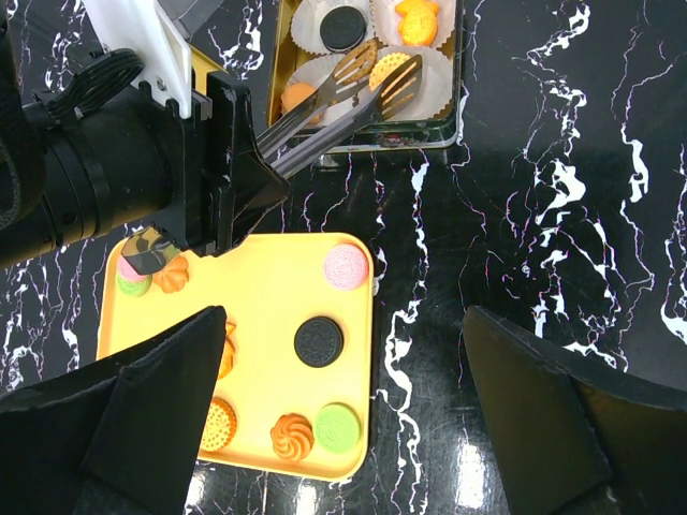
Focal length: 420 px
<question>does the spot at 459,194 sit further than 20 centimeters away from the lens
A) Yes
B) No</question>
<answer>A</answer>
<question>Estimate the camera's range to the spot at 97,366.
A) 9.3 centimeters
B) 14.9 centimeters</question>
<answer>A</answer>
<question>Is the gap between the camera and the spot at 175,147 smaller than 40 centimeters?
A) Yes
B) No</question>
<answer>A</answer>
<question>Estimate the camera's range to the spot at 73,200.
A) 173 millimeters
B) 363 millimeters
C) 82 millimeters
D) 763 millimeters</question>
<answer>A</answer>
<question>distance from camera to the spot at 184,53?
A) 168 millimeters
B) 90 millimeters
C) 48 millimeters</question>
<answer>A</answer>
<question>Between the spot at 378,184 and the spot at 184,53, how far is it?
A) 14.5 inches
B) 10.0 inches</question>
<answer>B</answer>
